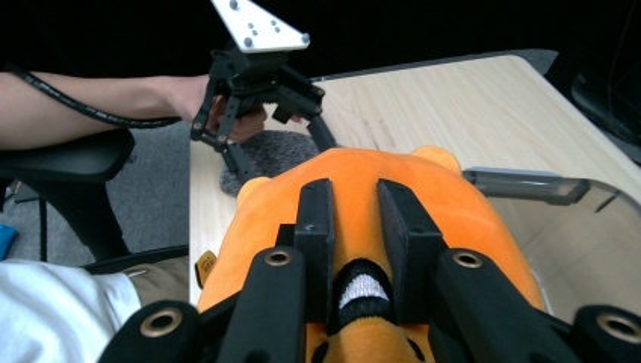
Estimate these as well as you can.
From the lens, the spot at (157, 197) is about 122.4 cm away.
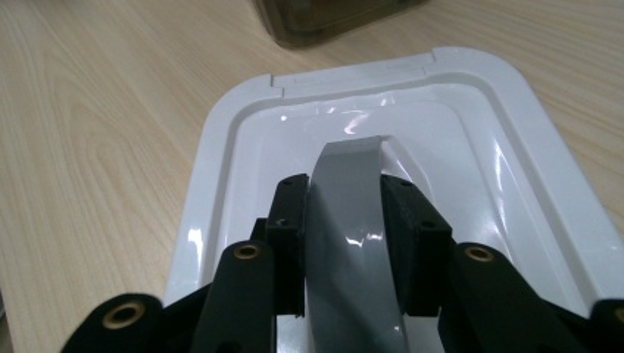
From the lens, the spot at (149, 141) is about 19.2 cm away.
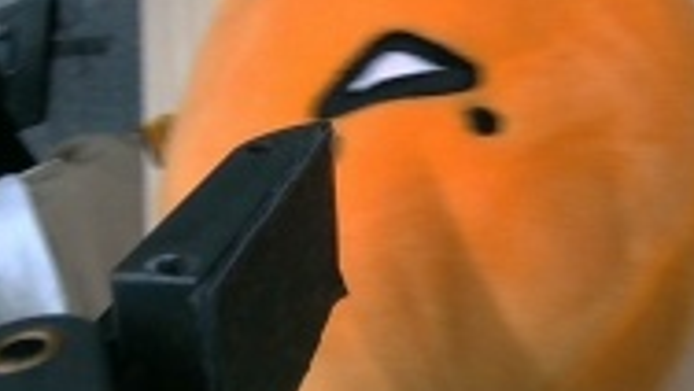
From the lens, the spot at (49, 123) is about 137.2 cm away.
